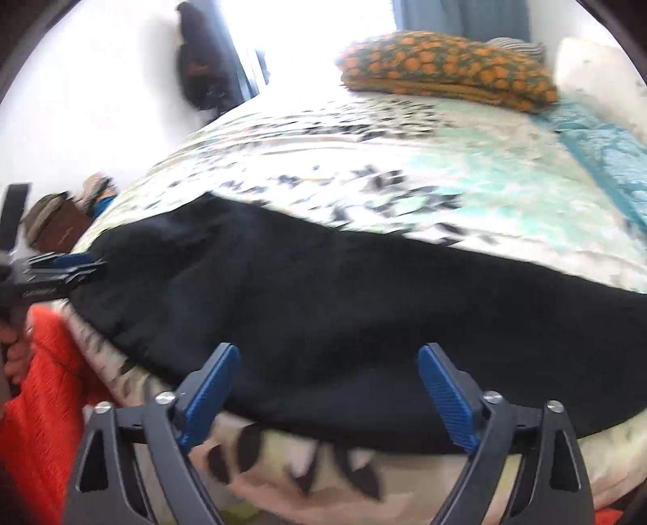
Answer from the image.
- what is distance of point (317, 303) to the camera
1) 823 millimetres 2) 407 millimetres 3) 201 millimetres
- 3
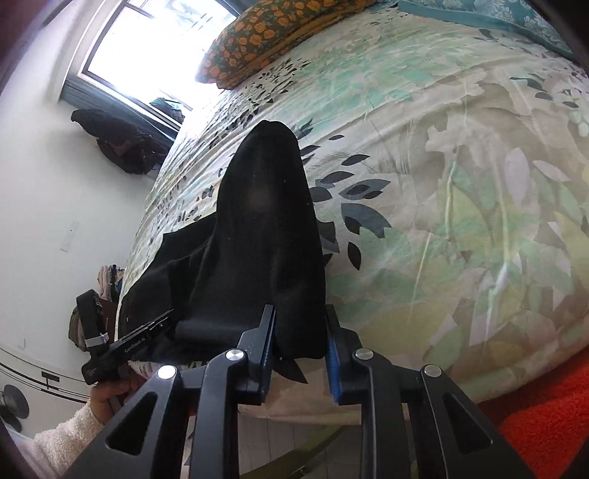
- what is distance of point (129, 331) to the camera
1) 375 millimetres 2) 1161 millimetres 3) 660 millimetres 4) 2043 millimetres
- 1
